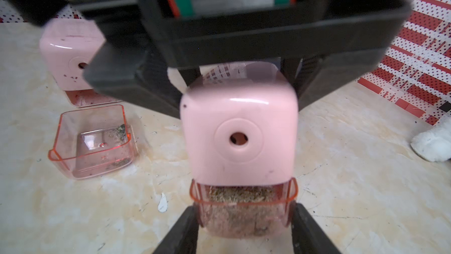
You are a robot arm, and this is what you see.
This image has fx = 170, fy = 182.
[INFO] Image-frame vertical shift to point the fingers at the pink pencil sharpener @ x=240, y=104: up
